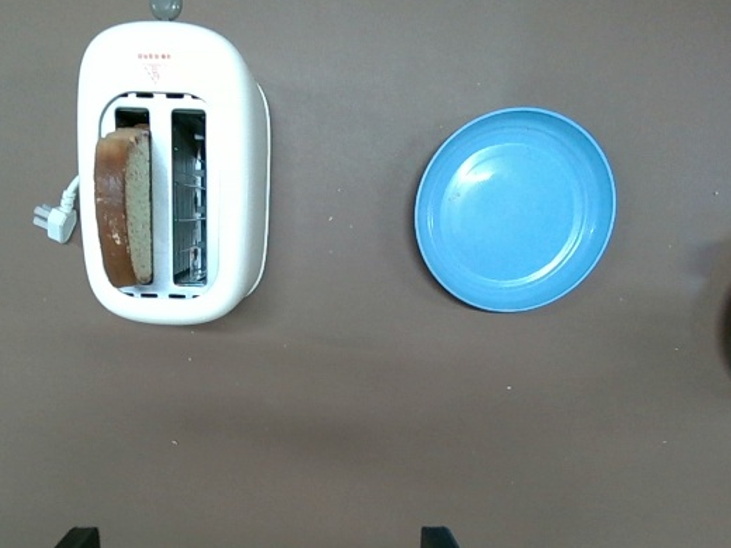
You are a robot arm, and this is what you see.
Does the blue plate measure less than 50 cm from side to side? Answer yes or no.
Yes.

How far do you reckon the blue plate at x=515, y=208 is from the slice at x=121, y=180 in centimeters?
Approx. 39.3 cm.

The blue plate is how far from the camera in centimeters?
Approx. 54.8 cm.

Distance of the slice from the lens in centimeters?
Approx. 33.4 cm.

